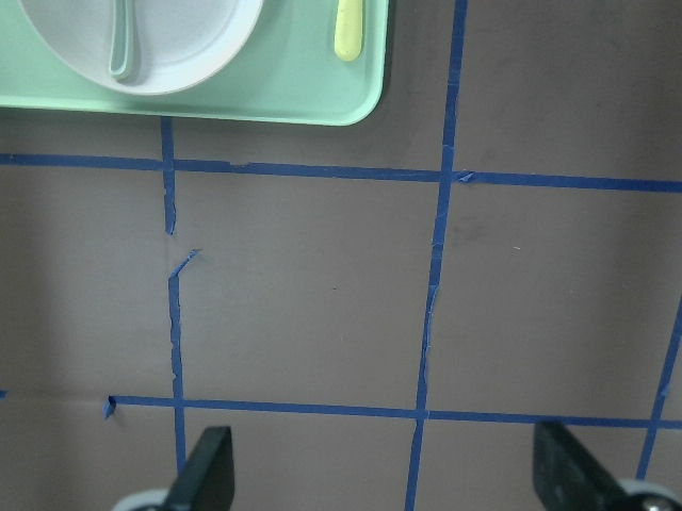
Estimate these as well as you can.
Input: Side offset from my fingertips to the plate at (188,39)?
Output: 14.1 centimetres to the left.
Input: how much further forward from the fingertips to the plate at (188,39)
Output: Looks like 26.5 centimetres.
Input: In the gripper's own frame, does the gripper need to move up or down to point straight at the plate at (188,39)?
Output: Move the gripper up.
